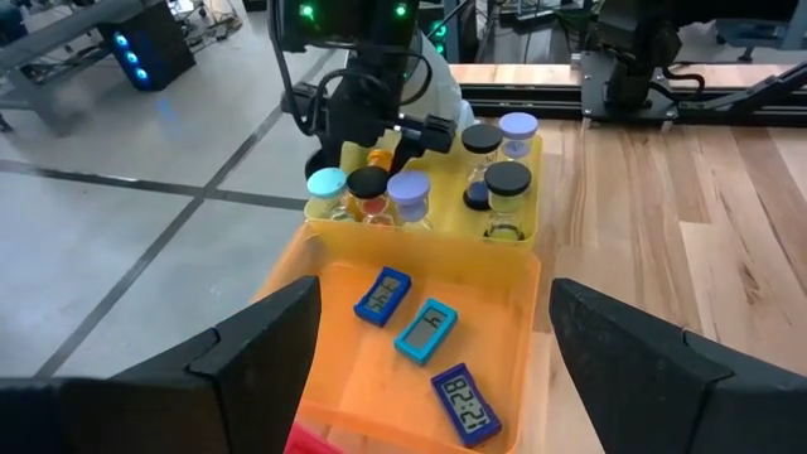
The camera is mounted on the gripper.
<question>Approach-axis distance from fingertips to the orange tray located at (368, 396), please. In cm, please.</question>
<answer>20.3</answer>
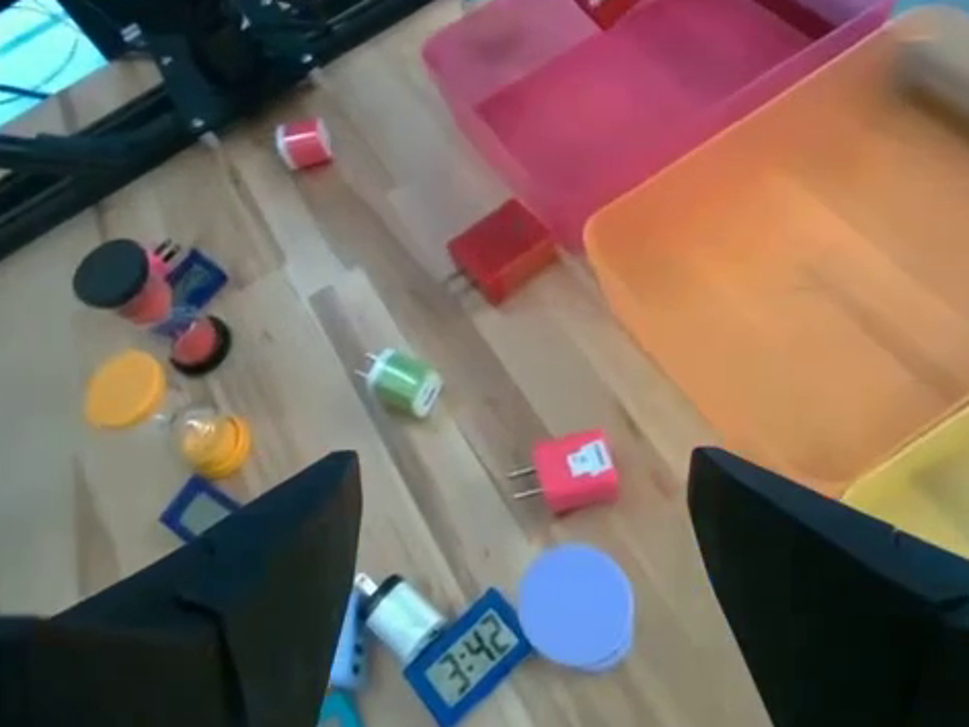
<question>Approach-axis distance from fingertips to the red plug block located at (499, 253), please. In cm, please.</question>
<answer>32.2</answer>
